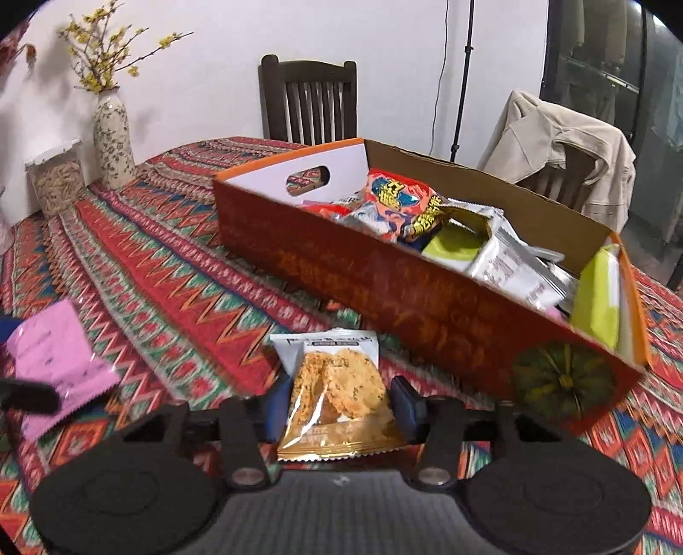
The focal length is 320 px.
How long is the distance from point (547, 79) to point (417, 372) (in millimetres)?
1779

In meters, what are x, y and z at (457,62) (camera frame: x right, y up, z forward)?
(0.549, 1.182, 1.107)

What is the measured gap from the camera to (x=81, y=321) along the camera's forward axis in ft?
0.62

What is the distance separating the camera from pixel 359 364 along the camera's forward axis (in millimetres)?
142

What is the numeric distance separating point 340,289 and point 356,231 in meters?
0.05

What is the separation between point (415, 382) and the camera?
17.1cm

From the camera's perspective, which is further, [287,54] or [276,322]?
[287,54]

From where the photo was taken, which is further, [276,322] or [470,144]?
[470,144]

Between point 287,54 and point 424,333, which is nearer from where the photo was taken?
point 424,333

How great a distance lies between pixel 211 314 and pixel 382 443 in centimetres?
14.6

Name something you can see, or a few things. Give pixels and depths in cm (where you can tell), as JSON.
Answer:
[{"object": "orange cardboard box", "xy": [384, 290], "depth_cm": 17.2}, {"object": "white-and-gold cookie packet", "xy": [337, 384], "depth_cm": 13.2}, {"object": "flower vase", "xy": [111, 141], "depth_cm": 36.6}, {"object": "lidded jar", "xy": [56, 179]}]

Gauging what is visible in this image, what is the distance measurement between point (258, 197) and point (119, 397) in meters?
0.15

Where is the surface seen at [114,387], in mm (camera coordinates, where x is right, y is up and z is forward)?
(-138, -48, 151)

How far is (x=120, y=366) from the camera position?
0.535ft

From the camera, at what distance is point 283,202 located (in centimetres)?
18.4

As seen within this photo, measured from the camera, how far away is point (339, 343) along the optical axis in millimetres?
149

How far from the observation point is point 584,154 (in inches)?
27.07

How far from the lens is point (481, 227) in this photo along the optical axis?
0.774 ft
